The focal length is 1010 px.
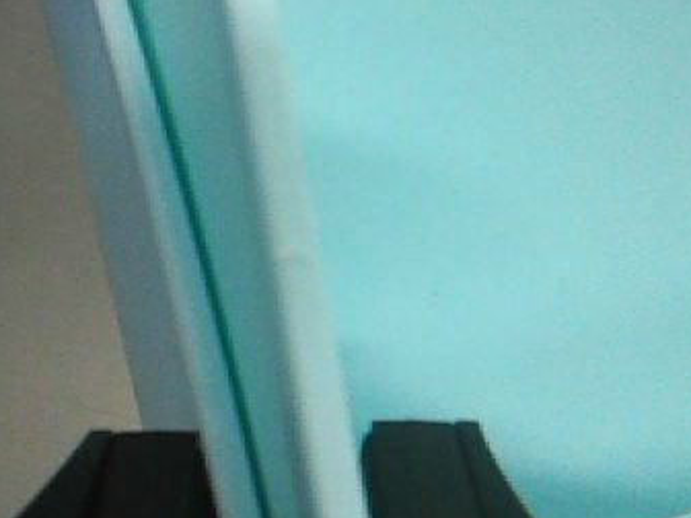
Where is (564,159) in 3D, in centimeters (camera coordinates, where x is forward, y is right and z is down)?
(22.1, 4.7, -2.2)

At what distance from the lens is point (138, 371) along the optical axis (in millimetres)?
241

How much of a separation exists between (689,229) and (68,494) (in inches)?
6.56

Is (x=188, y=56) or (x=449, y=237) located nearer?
(x=188, y=56)

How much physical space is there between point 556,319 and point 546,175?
0.035 meters

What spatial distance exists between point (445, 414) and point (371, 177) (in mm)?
65

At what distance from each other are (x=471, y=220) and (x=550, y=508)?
0.260ft

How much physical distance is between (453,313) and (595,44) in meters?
0.069

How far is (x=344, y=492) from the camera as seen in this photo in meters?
0.083

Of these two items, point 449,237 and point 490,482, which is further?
point 449,237

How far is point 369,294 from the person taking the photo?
9.37 inches

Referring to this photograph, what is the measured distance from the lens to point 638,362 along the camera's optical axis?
238 millimetres

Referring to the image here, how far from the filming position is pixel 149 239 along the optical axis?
0.125 metres

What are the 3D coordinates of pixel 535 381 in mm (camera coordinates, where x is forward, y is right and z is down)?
(245, 45, 29)

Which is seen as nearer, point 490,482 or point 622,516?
point 490,482

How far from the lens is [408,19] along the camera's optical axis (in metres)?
0.211

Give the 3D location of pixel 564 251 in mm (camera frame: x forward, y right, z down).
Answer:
(230, 48, -2)

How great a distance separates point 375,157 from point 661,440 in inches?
3.72

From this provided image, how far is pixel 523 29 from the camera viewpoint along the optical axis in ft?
0.694

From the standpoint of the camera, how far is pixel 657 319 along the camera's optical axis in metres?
0.233

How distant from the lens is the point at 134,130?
11.6cm
